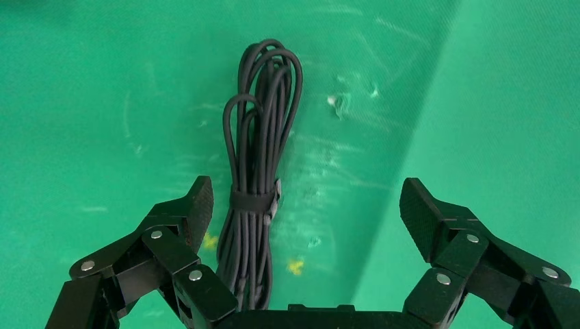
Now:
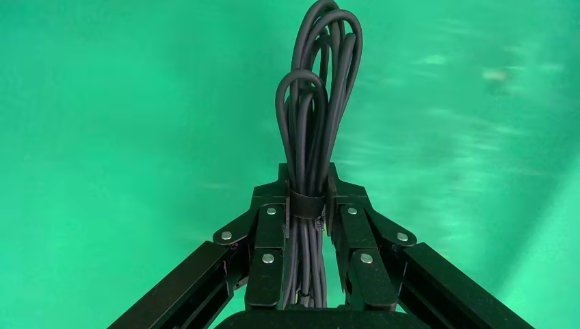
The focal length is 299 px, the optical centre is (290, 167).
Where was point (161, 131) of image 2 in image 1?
[27, 158]
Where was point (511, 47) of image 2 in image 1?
[338, 77]
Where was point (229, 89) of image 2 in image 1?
[94, 116]
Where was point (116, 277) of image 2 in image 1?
out of view
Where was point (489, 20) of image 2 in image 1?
[318, 54]
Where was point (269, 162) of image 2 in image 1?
[139, 185]
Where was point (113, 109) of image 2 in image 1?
out of view
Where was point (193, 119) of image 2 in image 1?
[60, 146]
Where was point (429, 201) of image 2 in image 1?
[288, 213]
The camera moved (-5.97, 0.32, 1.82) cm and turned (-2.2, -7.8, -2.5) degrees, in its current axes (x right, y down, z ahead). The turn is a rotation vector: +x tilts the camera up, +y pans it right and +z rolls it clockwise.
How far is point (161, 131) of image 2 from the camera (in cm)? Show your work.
Same point in image 1: (27, 158)
Lens distortion: small
With the camera's turn undone = (27, 158) rotated by (2.2, 7.8, 2.5) degrees = (92, 138)
Parallax in x = 92 - 161 = -69 px
Pixels from centre = 92 - 290 = -198 px
Depth = (focal length × move right - pixels from centre × move ahead) / parallax = (299 × (-5.97) - (-198) × 1.82) / (-69) = (-1785.03 - (-360.36)) / (-69) = -1424.67 / (-69) = 20.6 cm
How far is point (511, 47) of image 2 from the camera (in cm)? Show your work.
Same point in image 1: (338, 77)
Lens distortion: small
With the camera's turn undone = (338, 77) rotated by (2.2, 7.8, 2.5) degrees = (386, 64)
Parallax in x = 386 - 511 = -125 px
Pixels from centre = 386 - 290 = 96 px
Depth = (focal length × move right - pixels from centre × move ahead) / parallax = (299 × (-5.97) - 96 × 1.82) / (-125) = (-1785.03 - 174.72) / (-125) = -1959.75 / (-125) = 15.7 cm
